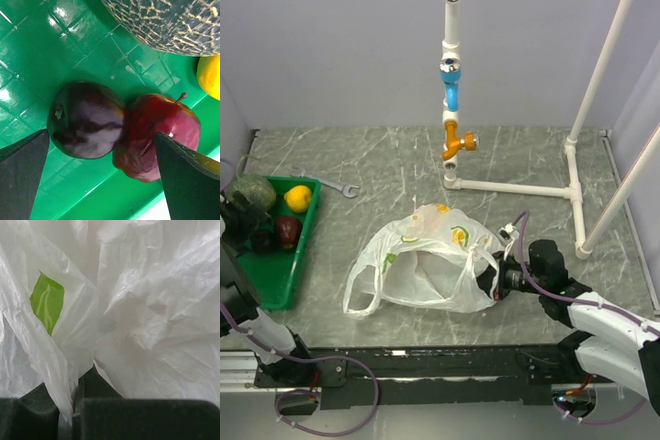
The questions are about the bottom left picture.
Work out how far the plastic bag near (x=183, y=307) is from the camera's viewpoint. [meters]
0.183
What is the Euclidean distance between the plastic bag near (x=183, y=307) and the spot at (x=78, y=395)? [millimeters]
125
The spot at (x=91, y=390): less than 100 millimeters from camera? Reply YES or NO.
YES
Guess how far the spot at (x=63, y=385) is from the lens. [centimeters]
9.0
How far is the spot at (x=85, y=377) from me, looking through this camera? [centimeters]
10.0
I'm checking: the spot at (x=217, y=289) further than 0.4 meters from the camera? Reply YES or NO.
NO
